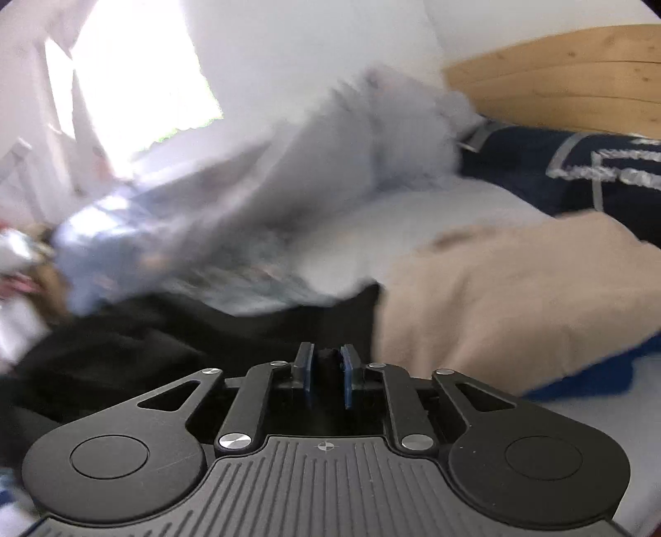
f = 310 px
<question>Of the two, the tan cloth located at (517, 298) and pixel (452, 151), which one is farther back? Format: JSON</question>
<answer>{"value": "pixel (452, 151)"}</answer>
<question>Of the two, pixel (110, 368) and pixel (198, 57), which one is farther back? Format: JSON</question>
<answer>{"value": "pixel (198, 57)"}</answer>
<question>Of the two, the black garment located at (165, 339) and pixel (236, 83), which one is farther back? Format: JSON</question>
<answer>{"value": "pixel (236, 83)"}</answer>
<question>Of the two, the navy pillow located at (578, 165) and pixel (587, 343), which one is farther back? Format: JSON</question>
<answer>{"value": "navy pillow located at (578, 165)"}</answer>
